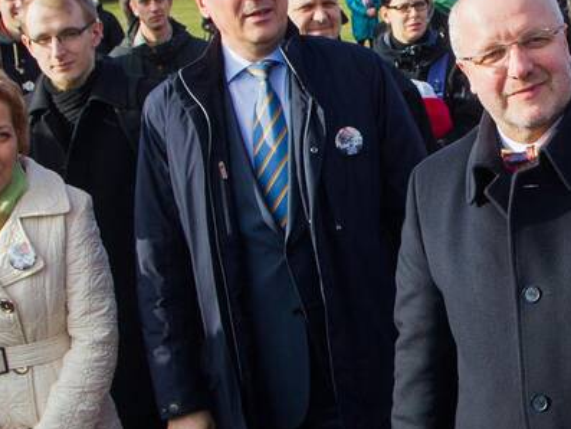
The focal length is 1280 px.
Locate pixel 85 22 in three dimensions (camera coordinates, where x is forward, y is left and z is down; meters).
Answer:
(4.38, 0.64, -0.62)

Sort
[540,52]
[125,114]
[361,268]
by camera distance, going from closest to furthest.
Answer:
[540,52] < [361,268] < [125,114]

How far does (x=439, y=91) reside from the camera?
6403 mm

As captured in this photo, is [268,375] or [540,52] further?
[268,375]

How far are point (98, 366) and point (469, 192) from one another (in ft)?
4.31

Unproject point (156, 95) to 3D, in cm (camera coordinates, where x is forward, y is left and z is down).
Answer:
(361, 34, -32)

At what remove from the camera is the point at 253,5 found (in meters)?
3.47

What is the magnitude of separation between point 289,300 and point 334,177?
339 millimetres

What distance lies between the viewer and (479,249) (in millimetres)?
2637

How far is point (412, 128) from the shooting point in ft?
11.4

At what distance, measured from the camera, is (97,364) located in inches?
139

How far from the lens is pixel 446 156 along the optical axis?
9.29ft

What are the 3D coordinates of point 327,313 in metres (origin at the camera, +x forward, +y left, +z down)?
(3.31, -0.11, 0.25)

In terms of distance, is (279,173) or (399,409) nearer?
(399,409)

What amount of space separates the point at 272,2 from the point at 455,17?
0.85 m

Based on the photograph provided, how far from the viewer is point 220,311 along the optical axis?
11.1ft

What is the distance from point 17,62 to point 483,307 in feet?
18.1

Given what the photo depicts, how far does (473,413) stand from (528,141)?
586 millimetres

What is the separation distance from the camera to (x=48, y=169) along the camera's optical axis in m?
4.00

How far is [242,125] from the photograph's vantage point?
3.49 metres

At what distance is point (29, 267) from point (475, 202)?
1352 millimetres

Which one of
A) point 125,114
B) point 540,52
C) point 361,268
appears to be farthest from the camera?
point 125,114
